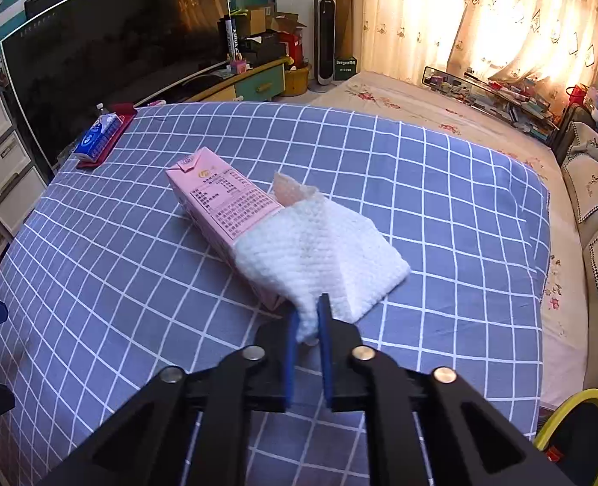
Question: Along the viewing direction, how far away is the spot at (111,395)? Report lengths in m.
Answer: 0.121 m

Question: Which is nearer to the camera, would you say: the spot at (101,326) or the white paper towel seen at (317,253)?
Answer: The white paper towel seen at (317,253)

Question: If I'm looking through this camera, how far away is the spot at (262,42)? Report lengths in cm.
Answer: 144.4 cm

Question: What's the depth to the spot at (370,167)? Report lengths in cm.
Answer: 22.3 cm

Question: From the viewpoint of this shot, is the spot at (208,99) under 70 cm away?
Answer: No

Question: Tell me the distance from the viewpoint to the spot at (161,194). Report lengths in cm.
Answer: 22.6 cm

